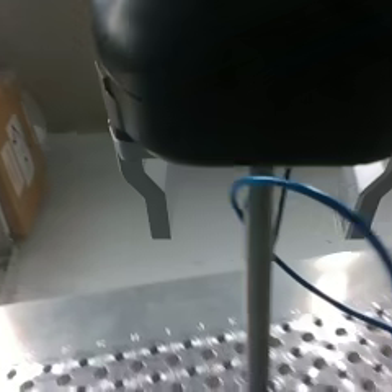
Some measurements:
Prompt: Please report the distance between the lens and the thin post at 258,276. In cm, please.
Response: approx. 19.8 centimeters

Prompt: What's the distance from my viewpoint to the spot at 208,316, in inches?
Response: approx. 12.2 inches

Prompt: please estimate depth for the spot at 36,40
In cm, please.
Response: approx. 217.0 centimeters

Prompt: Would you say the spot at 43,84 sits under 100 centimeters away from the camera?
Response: no

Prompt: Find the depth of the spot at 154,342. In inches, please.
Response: approx. 11.6 inches

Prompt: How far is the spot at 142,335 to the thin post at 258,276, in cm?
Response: approx. 12.8 centimeters

